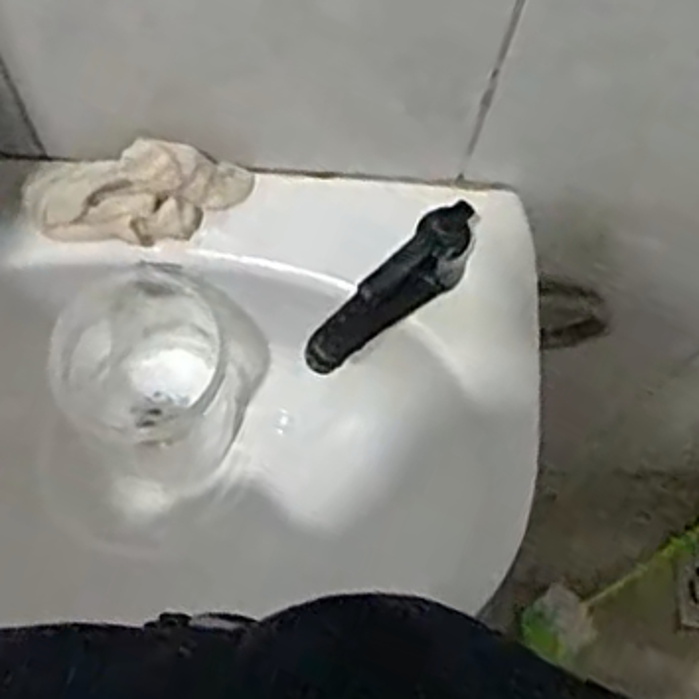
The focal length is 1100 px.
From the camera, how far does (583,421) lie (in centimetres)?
124.0

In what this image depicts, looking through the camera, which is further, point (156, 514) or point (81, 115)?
point (156, 514)

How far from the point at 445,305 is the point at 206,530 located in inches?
8.43

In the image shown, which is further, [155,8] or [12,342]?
[12,342]

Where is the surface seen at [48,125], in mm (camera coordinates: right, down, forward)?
(-165, -123, 589)

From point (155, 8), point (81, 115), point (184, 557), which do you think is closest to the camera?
point (155, 8)

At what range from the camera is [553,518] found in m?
1.285

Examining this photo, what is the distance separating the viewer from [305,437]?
720 mm

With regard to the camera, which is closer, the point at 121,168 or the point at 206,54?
the point at 206,54

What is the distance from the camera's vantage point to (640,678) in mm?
1244

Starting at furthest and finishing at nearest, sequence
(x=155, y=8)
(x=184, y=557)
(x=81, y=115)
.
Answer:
(x=184, y=557) → (x=81, y=115) → (x=155, y=8)

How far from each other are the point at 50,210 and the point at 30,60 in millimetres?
105

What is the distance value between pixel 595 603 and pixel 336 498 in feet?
2.132

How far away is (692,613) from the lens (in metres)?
1.241

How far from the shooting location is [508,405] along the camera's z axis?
0.622 meters

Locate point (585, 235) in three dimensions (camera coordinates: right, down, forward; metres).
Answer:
(0.158, -0.077, 0.745)

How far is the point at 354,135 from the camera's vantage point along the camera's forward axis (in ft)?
1.999

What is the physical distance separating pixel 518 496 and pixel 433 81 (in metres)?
0.228

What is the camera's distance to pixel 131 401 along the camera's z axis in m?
0.732

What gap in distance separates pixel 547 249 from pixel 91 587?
1.246ft

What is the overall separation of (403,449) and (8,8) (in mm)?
364

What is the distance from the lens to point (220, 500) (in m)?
0.713

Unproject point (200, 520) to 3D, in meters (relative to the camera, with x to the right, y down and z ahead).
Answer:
(-0.096, 0.108, 0.710)
